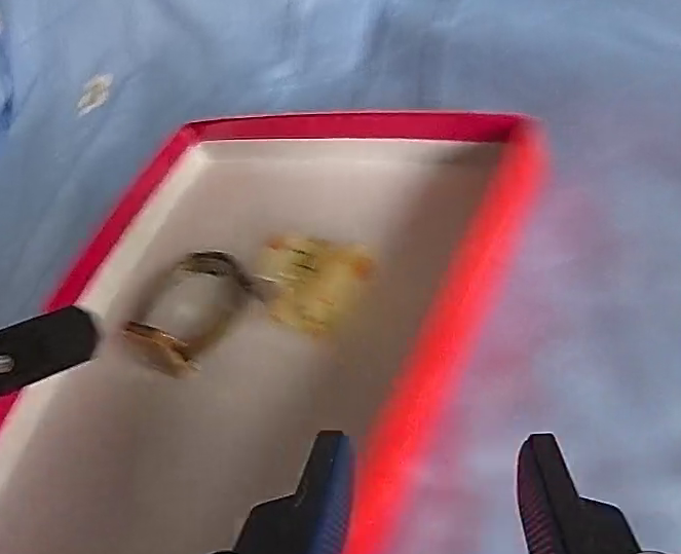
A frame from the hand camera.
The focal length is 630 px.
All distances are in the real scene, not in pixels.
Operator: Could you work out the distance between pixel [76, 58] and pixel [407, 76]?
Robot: about 44.6 centimetres
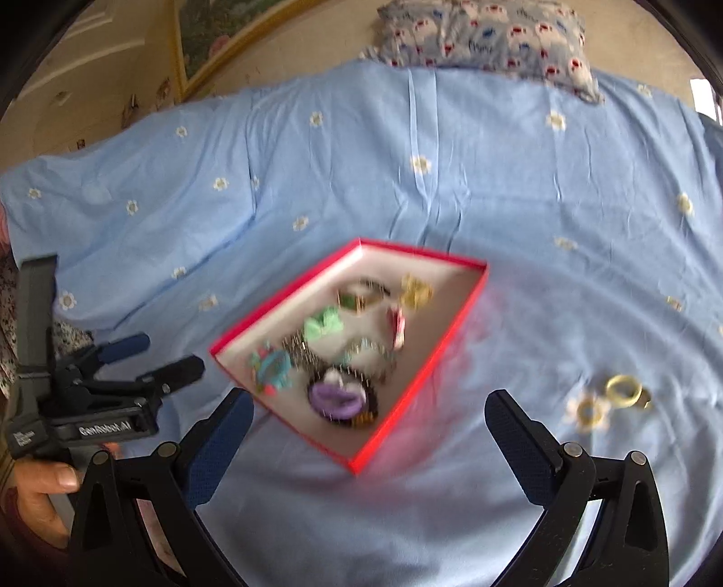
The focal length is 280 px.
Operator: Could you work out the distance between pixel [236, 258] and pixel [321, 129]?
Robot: about 39.3 centimetres
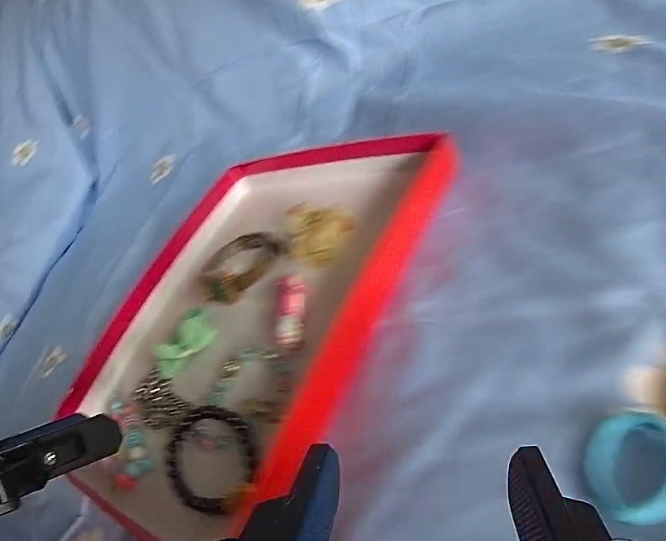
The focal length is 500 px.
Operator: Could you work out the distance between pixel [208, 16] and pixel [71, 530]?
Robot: about 58.1 centimetres
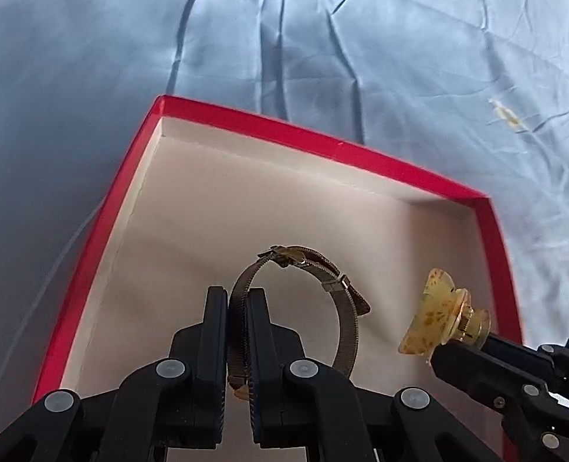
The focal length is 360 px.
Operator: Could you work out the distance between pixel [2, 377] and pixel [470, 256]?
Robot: about 25.2 centimetres
